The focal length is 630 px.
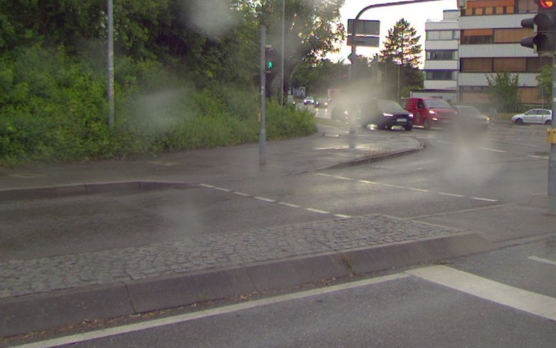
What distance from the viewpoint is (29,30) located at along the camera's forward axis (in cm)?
1658

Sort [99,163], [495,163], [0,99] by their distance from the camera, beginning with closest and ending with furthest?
[99,163] < [0,99] < [495,163]

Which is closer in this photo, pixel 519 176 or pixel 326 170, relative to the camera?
pixel 519 176

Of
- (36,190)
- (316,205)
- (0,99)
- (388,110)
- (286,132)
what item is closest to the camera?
(316,205)

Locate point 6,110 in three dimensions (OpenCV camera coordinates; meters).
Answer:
(-5.96, -1.36, 13.82)

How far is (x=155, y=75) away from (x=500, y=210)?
13315mm

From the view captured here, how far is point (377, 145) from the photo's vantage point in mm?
18026

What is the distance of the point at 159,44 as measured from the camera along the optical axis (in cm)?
2308

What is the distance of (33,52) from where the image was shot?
54.6 feet

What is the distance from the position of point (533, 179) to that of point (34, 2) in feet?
44.7

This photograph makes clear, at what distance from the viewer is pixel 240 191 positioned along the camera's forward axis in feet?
34.0

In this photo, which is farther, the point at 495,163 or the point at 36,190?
the point at 495,163

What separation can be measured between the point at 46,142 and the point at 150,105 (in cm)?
481

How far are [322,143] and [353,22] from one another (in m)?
12.0

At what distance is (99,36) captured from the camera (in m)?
18.9

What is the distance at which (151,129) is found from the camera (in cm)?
1664

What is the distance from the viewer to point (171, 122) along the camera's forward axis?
57.1 ft

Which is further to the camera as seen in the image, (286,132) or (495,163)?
(286,132)

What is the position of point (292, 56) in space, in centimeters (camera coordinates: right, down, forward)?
(109, -845, 4632)

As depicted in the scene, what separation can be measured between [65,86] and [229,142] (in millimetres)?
5188

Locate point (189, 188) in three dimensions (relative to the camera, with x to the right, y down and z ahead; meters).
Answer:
(-1.51, 0.21, 10.82)

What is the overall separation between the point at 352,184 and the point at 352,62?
61.3ft

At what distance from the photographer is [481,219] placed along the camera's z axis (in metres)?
8.10
